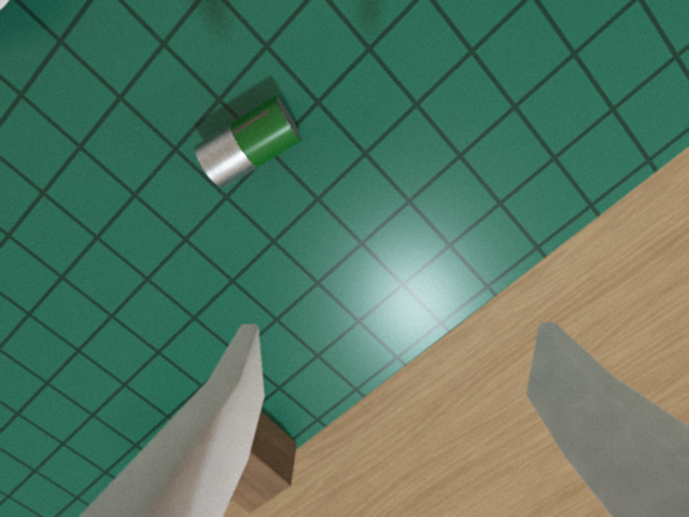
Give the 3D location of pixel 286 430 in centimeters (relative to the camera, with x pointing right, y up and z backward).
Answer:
(-4.2, -12.4, -31.5)

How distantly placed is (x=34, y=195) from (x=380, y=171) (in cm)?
20.2

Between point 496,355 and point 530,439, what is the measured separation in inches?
12.59

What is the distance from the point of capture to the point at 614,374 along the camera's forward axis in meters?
1.209

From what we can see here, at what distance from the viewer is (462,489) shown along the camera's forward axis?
1.361 metres

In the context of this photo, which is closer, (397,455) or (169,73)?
(169,73)

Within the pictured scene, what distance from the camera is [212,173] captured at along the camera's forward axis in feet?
0.736

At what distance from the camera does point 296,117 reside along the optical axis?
239 mm

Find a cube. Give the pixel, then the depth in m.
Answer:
(266, 465), 0.277 m

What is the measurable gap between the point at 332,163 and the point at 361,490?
136.4cm

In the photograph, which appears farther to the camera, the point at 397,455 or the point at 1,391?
the point at 397,455

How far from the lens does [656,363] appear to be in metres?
1.196

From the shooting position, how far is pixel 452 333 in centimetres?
116.5

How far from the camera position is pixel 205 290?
0.276 metres

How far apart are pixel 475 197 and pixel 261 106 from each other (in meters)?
0.130

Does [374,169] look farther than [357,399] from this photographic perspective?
No

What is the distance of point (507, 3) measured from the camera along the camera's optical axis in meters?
0.219

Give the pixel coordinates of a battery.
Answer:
(248, 142)

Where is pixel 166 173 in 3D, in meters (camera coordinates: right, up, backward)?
(-0.102, 0.048, -0.250)
